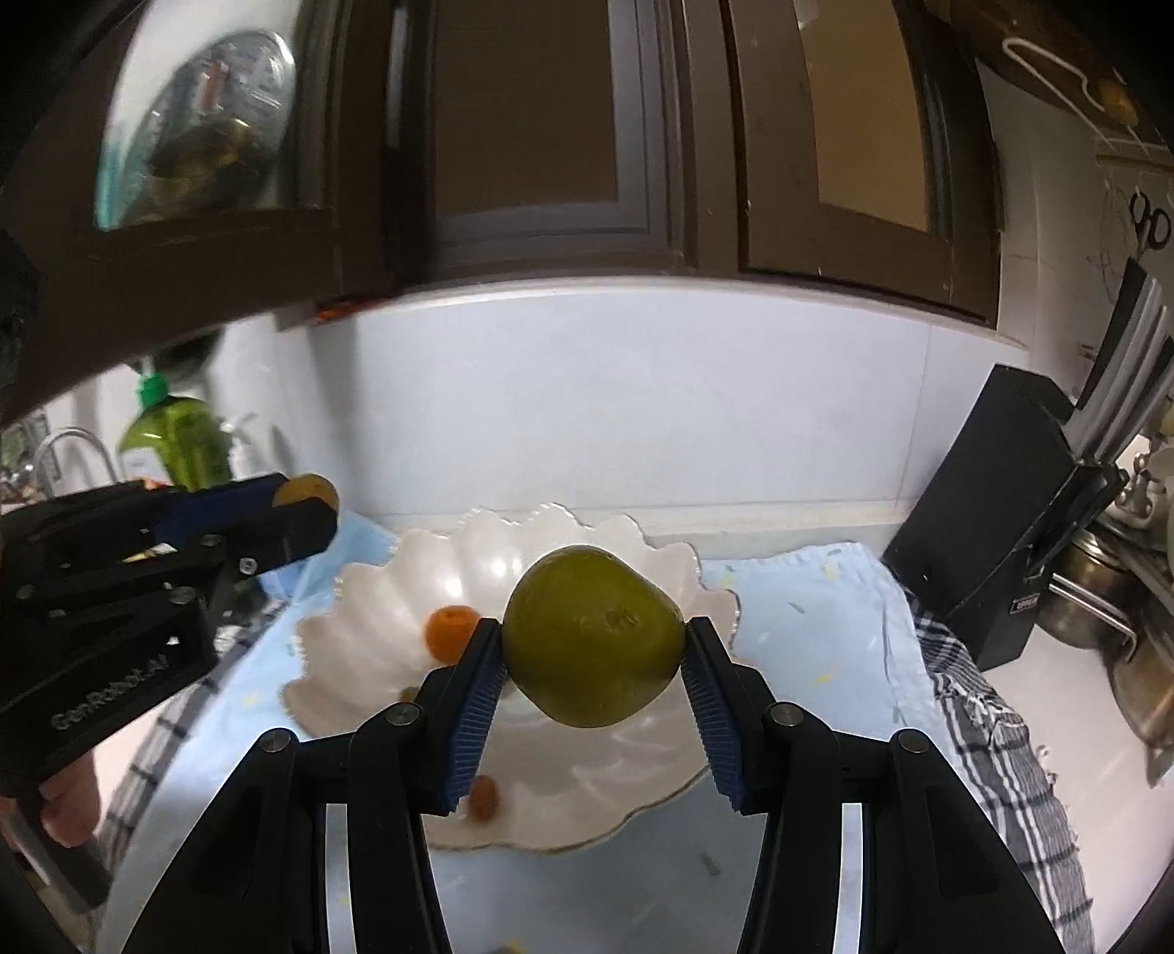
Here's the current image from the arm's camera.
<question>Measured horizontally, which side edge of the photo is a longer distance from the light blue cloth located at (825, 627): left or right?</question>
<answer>left</answer>
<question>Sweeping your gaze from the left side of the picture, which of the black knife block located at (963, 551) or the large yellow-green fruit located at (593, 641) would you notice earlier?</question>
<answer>the large yellow-green fruit</answer>
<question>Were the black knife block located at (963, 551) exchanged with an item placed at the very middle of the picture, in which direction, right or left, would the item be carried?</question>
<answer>right</answer>
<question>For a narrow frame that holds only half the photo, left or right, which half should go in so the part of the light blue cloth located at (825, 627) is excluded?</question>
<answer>left</answer>
